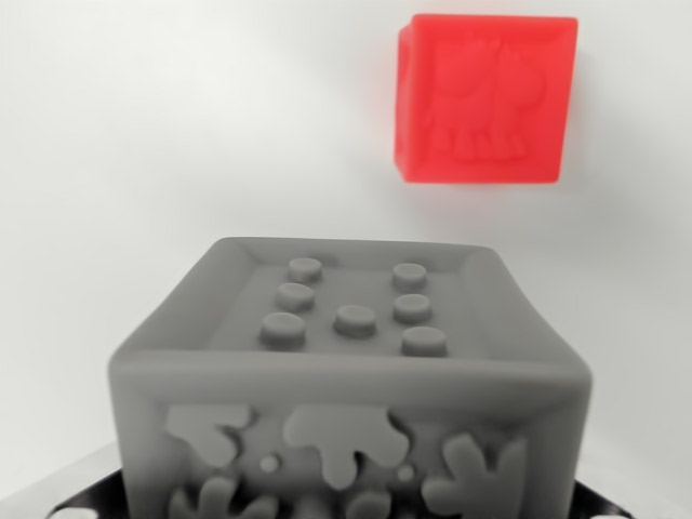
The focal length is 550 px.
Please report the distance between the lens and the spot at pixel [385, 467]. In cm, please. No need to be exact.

7

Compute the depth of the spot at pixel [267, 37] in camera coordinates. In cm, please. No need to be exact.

23

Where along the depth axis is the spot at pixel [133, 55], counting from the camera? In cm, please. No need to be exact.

23

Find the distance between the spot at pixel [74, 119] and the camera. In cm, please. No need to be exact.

24

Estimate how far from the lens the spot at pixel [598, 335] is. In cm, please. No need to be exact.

26

